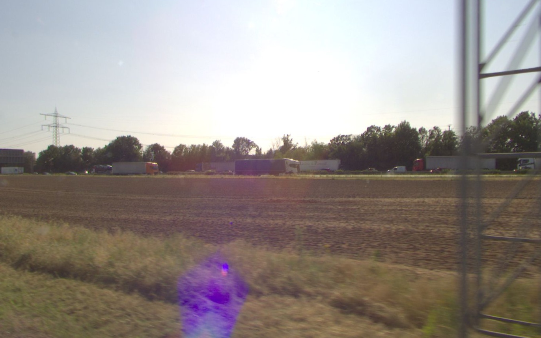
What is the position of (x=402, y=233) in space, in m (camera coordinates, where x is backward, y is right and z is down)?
(-10.86, 3.56, 1.70)

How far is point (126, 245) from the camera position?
7034 millimetres

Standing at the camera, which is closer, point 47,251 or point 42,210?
point 47,251

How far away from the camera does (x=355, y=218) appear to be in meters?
14.1

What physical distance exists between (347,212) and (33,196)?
96.3 feet

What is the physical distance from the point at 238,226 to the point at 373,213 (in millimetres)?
5720

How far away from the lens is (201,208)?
1963 cm

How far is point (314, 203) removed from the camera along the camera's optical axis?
2197cm

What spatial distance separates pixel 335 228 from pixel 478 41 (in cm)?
982

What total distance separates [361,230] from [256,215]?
5.56m

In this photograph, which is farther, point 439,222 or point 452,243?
point 439,222

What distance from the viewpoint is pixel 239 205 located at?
2154cm

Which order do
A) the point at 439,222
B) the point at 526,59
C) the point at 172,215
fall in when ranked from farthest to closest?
1. the point at 172,215
2. the point at 439,222
3. the point at 526,59

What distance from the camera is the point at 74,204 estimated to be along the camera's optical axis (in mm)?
24294

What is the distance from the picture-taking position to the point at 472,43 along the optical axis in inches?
93.3

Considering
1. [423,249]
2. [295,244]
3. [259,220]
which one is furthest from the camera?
[259,220]

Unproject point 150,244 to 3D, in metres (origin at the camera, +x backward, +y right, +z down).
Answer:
(-7.53, -2.41, 1.45)

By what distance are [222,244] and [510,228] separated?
794 cm

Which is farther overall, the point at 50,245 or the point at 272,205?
the point at 272,205

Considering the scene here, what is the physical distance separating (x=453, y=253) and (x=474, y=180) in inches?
267

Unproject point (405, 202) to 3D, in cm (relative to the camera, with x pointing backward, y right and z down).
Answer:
(-2114, 708, 172)

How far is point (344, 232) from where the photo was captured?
1128cm

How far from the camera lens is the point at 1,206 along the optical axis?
2350 centimetres
